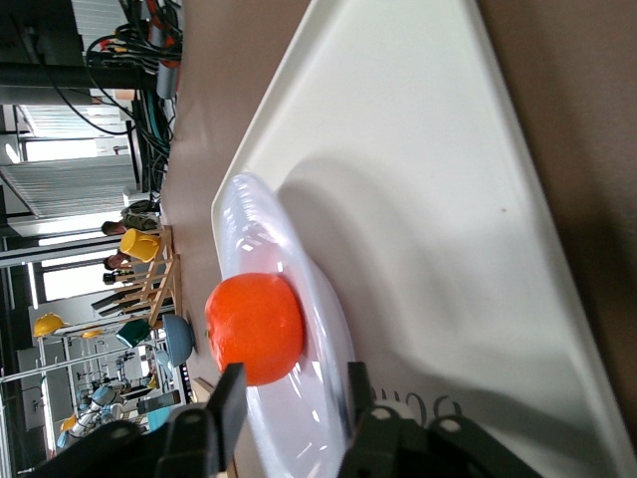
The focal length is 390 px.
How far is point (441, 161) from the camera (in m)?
0.133
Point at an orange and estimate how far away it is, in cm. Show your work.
Pixel: (254, 329)
Edge pixels: (245, 273), (267, 383)
Size in the image = sqrt((267 - 245)^2 + (383 - 273)^2) = 112 px
Actual size: about 6.8 cm
Distance = focal length * actual size / size in the image = 390 * 6.8 / 112 = 23.7 cm
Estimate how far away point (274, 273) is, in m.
0.267
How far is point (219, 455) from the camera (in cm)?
11.9
